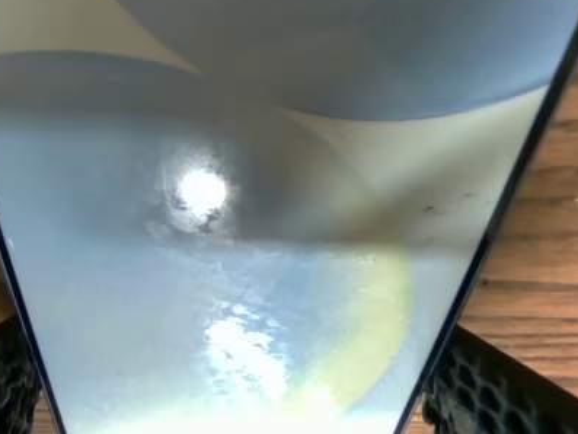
How far is the fingertip position from the phone? (Unit: cm) A rough figure will do.
6 cm
